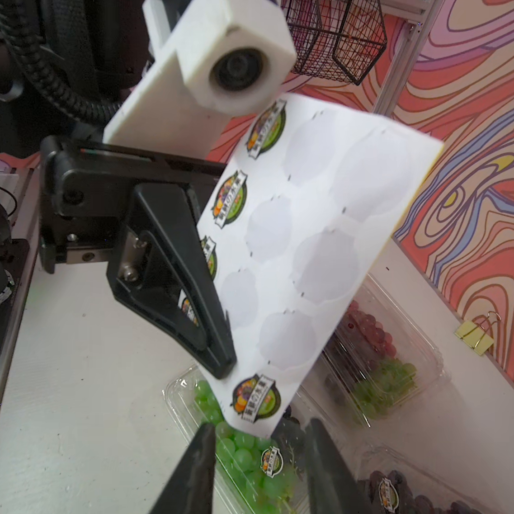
Edge to edge, the sticker at (255, 394) spans 0.020 m.
Seen from the camera, the sticker at (255, 394) lies at a depth of 0.121 m.
